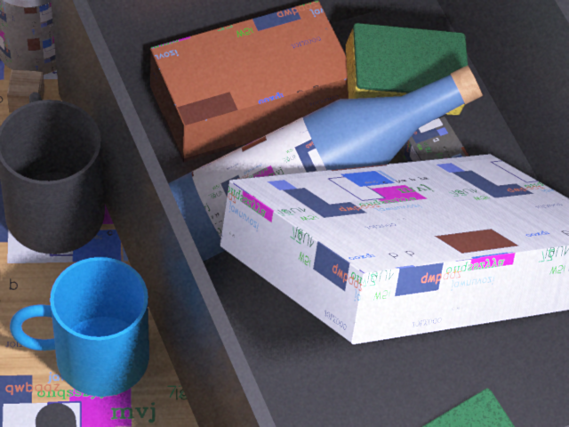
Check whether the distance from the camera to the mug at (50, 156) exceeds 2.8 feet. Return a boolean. true
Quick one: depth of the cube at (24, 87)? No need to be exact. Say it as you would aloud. six feet
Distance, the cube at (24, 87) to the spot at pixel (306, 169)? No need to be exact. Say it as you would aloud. one foot
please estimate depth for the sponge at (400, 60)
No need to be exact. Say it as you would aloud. six feet
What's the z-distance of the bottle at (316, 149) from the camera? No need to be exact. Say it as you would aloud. six feet
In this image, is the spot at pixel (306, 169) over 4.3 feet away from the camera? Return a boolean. true
